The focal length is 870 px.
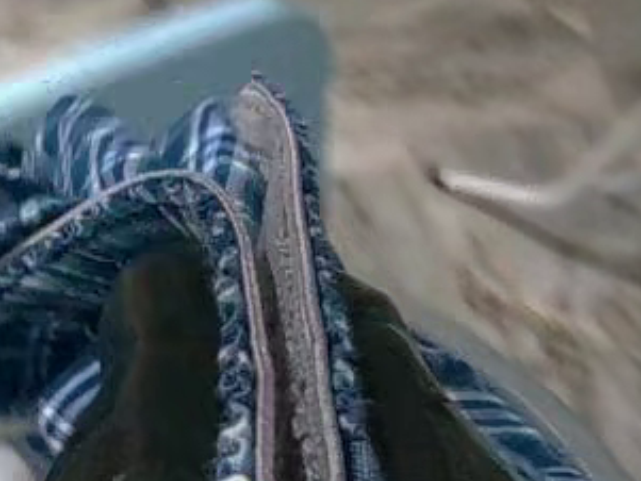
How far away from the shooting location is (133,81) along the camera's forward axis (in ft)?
1.259

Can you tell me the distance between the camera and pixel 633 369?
1012 mm

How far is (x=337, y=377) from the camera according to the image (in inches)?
2.59

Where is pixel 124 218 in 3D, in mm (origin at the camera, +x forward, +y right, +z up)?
(106, -24, 3)

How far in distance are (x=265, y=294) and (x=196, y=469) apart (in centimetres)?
1.7

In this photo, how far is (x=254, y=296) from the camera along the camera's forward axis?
0.072 meters

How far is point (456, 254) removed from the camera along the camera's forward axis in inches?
43.72

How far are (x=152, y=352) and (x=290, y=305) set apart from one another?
1.2 centimetres

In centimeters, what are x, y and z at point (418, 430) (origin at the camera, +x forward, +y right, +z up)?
(6.5, 0.7, -1.4)

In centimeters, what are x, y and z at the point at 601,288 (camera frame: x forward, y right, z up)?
(109.5, 33.0, -5.7)

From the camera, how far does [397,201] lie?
3.835 feet

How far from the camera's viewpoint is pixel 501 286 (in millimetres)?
1078

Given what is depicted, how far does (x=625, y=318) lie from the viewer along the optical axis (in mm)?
1066

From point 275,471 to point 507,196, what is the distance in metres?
1.156

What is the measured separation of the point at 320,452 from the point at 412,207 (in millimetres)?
1112

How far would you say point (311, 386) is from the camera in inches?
2.54

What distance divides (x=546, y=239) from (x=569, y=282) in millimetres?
75
